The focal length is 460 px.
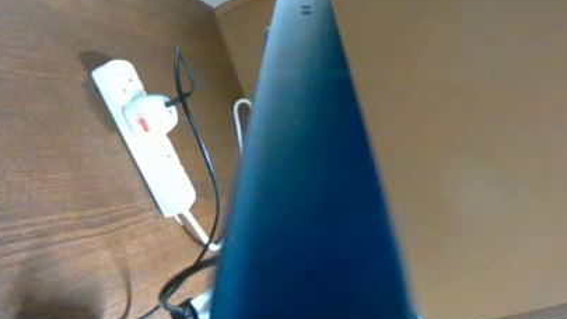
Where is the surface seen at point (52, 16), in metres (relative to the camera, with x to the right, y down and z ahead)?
(-0.267, -0.166, 0.535)

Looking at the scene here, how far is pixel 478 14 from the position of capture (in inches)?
33.73

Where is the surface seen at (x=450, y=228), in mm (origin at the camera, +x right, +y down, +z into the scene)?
(329, 137, 881)

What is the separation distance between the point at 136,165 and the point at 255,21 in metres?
0.555

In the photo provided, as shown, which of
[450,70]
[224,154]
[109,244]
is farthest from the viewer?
[450,70]

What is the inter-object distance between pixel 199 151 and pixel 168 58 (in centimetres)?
16.6

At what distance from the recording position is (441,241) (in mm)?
887

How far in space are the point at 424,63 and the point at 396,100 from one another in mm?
90

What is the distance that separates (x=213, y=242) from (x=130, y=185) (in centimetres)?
16.6

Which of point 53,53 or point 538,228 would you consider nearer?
point 53,53

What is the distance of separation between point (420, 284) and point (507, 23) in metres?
0.538

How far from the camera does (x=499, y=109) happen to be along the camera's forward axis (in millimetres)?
847

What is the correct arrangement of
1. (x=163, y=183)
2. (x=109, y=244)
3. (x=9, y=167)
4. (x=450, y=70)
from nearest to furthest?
(x=9, y=167) < (x=109, y=244) < (x=163, y=183) < (x=450, y=70)

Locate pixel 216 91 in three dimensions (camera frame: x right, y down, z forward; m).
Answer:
(-0.129, -0.132, 0.889)

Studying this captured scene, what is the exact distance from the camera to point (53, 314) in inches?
15.77

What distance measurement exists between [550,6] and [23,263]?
913mm

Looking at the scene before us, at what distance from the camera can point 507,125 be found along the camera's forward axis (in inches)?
33.17

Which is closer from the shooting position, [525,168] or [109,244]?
[109,244]

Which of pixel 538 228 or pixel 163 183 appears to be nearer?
pixel 163 183

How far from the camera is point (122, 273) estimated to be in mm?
490

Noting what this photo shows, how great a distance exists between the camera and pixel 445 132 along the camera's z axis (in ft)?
2.887

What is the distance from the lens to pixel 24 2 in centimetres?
50.1

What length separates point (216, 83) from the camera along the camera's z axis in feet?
2.965
